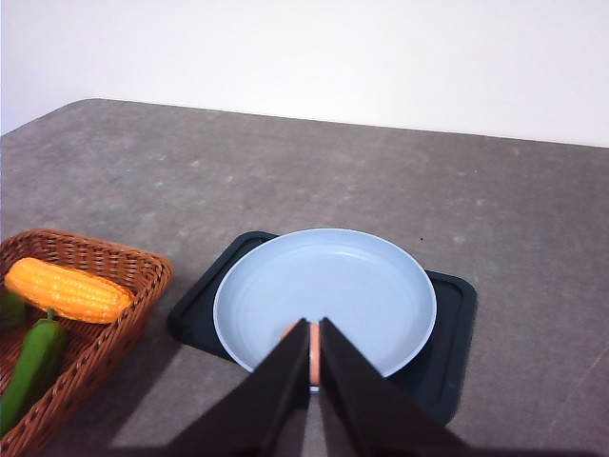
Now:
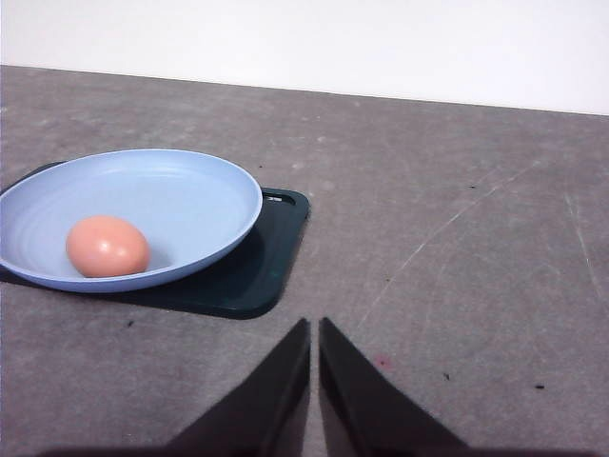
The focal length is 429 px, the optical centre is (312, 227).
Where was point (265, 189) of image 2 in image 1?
[432, 274]
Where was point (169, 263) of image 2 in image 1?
hidden
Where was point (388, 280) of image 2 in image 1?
[564, 400]
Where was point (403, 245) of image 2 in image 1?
[579, 356]
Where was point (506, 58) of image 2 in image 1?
out of view
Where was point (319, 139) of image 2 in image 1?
[478, 202]
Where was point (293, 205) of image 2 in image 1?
[461, 296]
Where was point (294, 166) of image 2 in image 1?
[455, 239]
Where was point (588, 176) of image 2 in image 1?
out of view
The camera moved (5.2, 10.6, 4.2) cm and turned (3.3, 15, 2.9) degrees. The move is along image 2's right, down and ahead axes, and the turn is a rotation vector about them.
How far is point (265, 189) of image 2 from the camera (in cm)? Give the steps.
Same point in image 1: (432, 274)
Lens distortion: small
Corrected for the turn = (432, 274) rotated by (-3.3, -15, -2.9) degrees = (320, 294)
Disparity in y = 294 − 189 = 105 px
Pixels from centre = 294 − 227 = 67 px
Depth = (focal length × move down − pixels from centre × move ahead) ÷ disparity = (429 × 10.6 − 67 × 4.2) ÷ 105 = (4547.4 − 281.4) ÷ 105 = 4266 ÷ 105 = 40.6 cm
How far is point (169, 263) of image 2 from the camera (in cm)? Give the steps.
Same point in image 1: hidden, so can't triangulate
Depth by eye ≈ 31.7 cm
